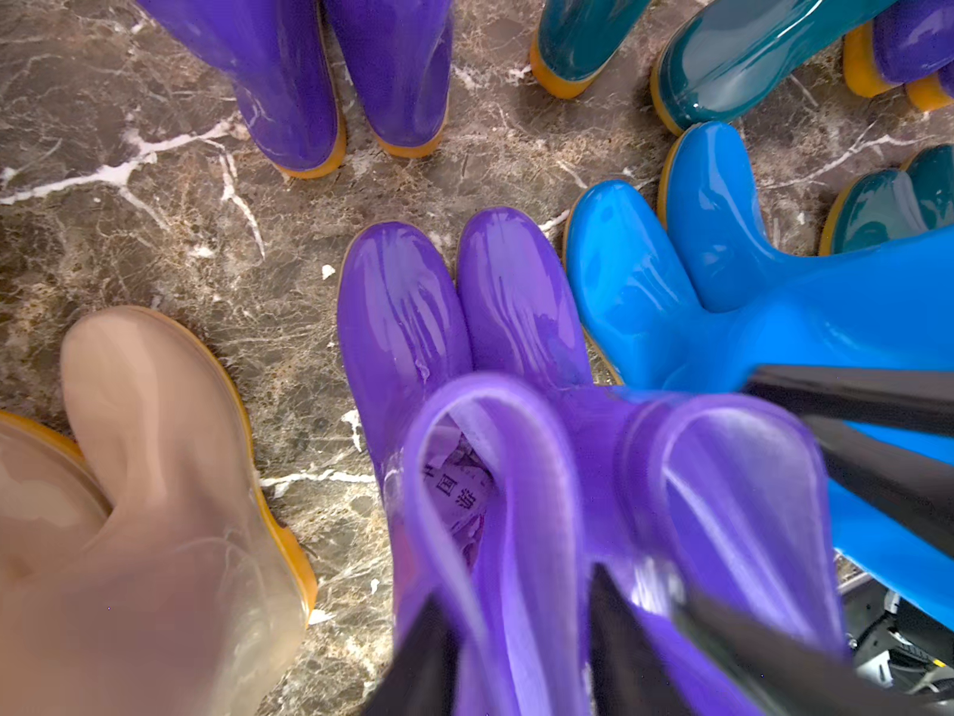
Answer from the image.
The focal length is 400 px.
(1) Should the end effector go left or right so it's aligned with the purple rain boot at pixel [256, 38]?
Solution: left
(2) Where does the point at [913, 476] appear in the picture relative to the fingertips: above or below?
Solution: above
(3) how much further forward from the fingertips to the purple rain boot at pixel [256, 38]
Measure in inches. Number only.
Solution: 4.9
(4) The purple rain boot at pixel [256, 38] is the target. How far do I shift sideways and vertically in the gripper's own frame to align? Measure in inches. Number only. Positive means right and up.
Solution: (-4.0, 4.8)
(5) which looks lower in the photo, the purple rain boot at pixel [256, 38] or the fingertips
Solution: the fingertips
